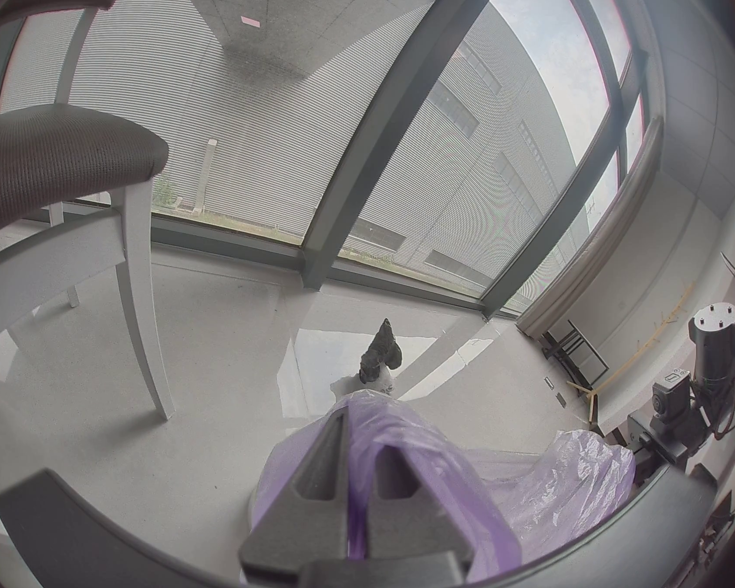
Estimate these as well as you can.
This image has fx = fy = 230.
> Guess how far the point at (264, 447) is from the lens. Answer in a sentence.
From the viewpoint of this photo, the point at (264, 447) is 0.35 m away.
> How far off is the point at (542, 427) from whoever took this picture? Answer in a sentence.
The estimated depth of the point at (542, 427) from the camera is 0.91 m.
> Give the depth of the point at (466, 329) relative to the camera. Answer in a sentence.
The distance from the camera to the point at (466, 329) is 1.26 m.
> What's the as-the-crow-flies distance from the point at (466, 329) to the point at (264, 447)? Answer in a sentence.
A string stretched from the point at (466, 329) to the point at (264, 447) would measure 1.20 m.
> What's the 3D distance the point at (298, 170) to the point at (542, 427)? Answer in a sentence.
The segment joining the point at (298, 170) and the point at (542, 427) has a length of 1.61 m.
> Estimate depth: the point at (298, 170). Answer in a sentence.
The estimated depth of the point at (298, 170) from the camera is 0.65 m.
